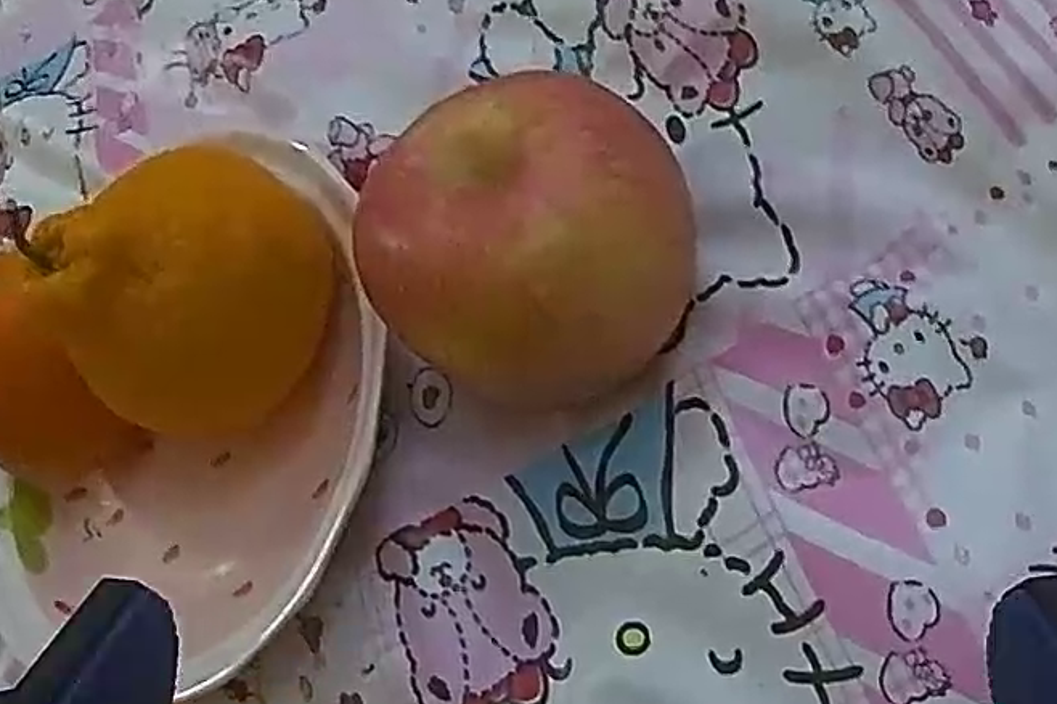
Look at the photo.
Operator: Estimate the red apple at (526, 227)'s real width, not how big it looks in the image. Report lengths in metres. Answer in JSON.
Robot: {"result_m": 0.081}
